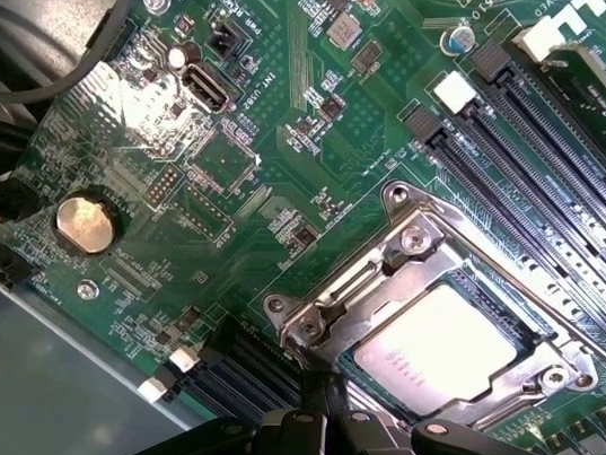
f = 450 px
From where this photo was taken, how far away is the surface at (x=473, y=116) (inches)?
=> 4.8 in from the camera.
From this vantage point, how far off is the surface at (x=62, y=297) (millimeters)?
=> Estimated at 164 mm.
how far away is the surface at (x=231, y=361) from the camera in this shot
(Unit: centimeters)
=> The camera is 16.1 cm from the surface at (x=231, y=361).
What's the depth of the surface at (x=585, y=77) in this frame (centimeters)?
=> About 9.6 cm from the camera.
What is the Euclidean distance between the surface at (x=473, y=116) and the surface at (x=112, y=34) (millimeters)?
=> I'd say 93 mm.
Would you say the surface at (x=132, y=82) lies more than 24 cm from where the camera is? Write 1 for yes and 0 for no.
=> 0
